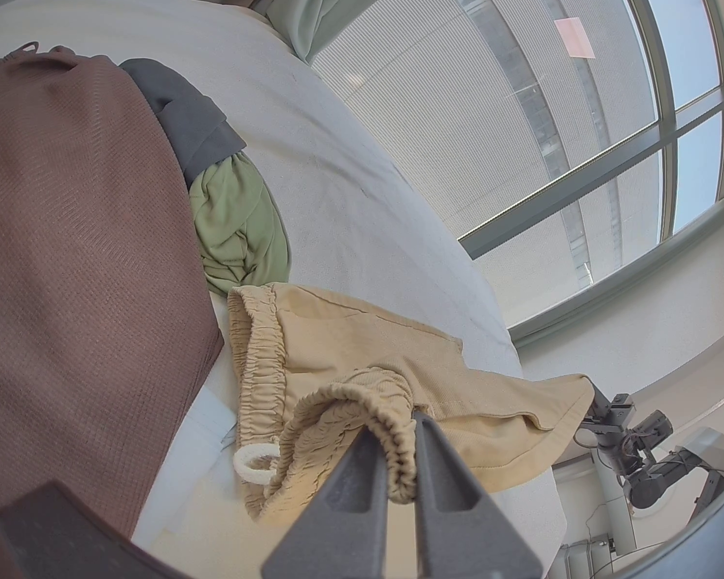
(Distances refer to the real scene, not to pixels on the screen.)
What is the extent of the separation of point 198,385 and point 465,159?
1327 millimetres

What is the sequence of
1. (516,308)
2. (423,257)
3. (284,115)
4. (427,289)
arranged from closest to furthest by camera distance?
(284,115) < (427,289) < (423,257) < (516,308)

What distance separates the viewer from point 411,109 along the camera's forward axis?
0.940 metres

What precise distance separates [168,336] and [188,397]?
0.037 metres

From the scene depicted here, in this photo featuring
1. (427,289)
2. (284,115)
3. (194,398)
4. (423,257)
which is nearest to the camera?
(194,398)

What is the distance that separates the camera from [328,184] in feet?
1.340

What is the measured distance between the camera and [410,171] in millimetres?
1152

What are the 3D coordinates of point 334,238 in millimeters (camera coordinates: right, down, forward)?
(-39, -72, 351)

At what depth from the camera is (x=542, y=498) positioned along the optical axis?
510 millimetres

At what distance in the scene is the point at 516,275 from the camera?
4.998ft

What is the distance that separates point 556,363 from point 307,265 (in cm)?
210.3

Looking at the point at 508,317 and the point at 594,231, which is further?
the point at 508,317

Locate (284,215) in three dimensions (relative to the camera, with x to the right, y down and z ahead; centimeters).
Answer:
(-9.3, -8.7, 28.8)

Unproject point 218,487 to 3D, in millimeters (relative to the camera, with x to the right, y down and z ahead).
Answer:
(-92, 120, 120)

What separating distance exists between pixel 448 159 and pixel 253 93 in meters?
1.013

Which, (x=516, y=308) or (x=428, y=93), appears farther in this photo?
(x=516, y=308)

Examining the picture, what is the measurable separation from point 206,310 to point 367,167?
596 mm

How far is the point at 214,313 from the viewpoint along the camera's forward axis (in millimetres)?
167

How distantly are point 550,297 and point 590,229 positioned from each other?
0.628m

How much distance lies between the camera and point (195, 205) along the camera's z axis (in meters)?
0.170

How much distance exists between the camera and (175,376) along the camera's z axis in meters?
0.124

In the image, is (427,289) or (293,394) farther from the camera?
(427,289)

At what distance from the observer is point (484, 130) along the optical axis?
0.969 metres
